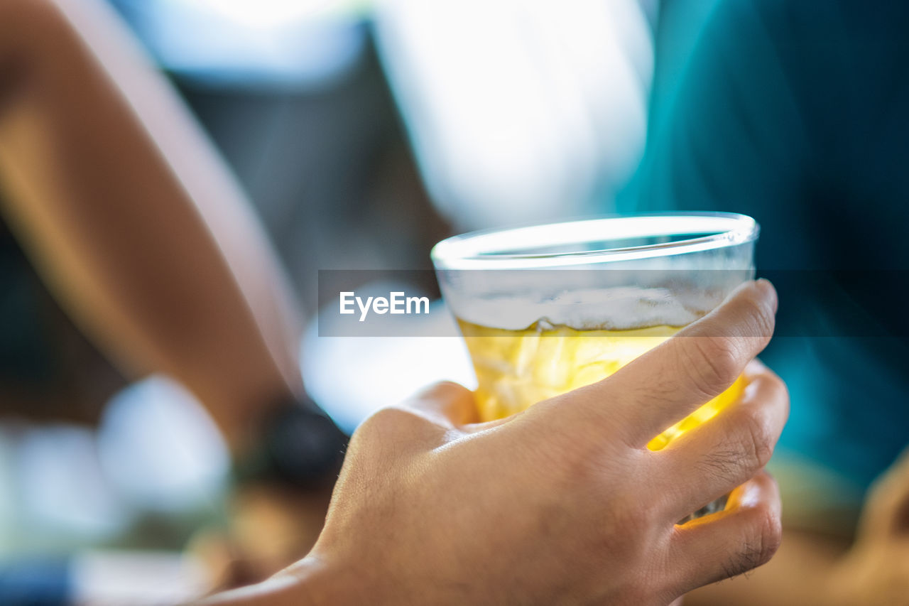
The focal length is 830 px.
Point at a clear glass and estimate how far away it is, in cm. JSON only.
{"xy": [587, 300], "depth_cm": 19.7}
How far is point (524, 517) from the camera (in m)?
0.18
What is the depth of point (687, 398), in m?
0.18
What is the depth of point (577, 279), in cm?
19.4
